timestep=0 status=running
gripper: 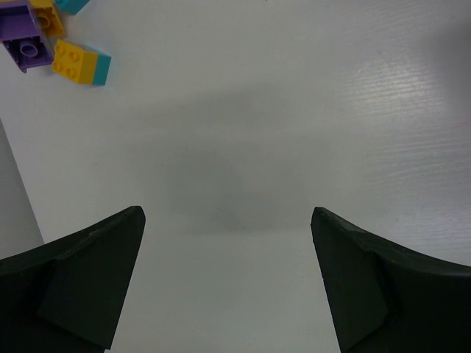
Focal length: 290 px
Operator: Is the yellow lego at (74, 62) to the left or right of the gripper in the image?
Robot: left
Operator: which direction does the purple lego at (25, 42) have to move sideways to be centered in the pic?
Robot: right
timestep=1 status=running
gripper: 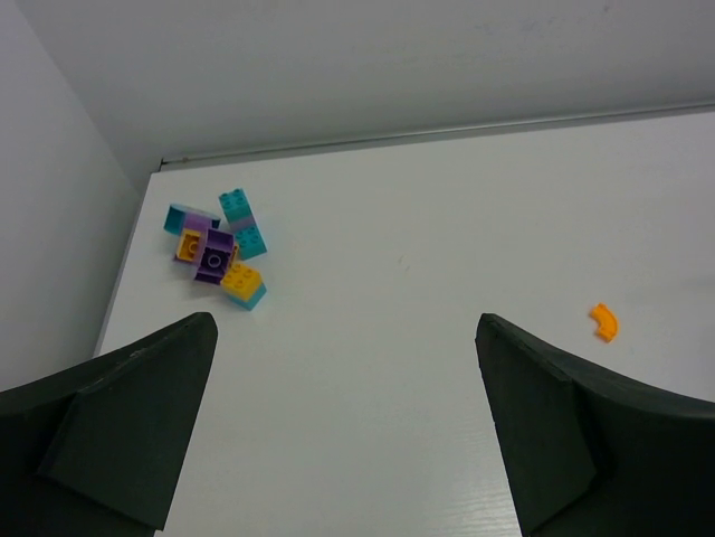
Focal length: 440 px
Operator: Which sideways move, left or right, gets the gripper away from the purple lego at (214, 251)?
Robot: right
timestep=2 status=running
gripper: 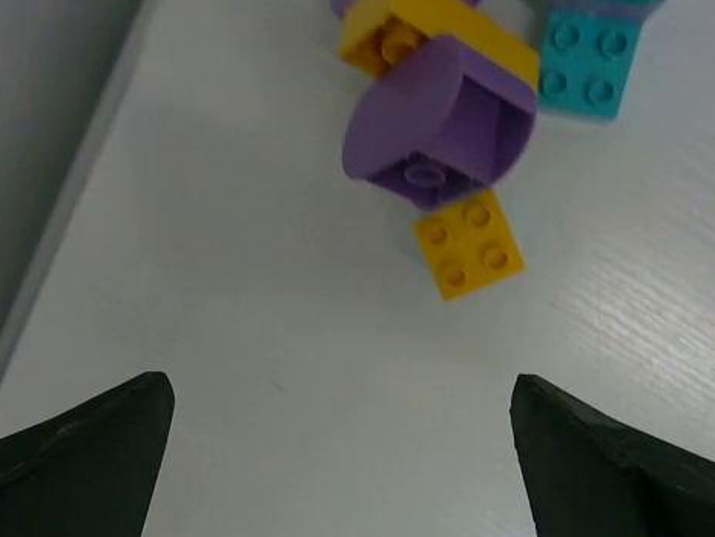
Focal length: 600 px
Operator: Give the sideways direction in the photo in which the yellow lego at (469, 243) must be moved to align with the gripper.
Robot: left
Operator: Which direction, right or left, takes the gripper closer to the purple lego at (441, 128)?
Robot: right
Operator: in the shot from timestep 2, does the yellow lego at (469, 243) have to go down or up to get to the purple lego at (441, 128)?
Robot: up
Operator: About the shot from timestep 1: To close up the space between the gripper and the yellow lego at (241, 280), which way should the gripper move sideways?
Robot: left
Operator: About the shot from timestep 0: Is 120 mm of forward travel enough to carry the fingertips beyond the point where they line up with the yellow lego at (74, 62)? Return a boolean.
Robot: false
